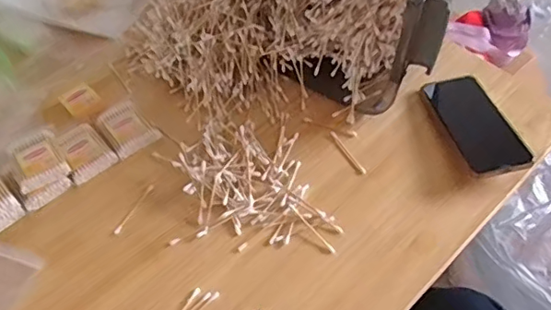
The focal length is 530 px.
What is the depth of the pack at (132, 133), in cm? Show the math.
Endpoints: (112, 106), (143, 148)
True span: about 6.7 cm
Span in the image = sqrt((143 - 112)^2 + (148 - 106)^2) = 52 px
Depth = focal length * true span / span in the image = 530 * 6.7 / 52 = 68.3 cm
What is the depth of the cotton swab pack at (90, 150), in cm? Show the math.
Endpoints: (70, 128), (99, 173)
True span: about 6.6 cm
Span in the image = sqrt((99 - 70)^2 + (173 - 128)^2) = 54 px
Depth = focal length * true span / span in the image = 530 * 6.6 / 54 = 64.8 cm
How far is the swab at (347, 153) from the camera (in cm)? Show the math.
Endpoints: (329, 132), (364, 174)
True span: about 6.8 cm
Span in the image = sqrt((364 - 329)^2 + (174 - 132)^2) = 55 px
Depth = focal length * true span / span in the image = 530 * 6.8 / 55 = 65.5 cm
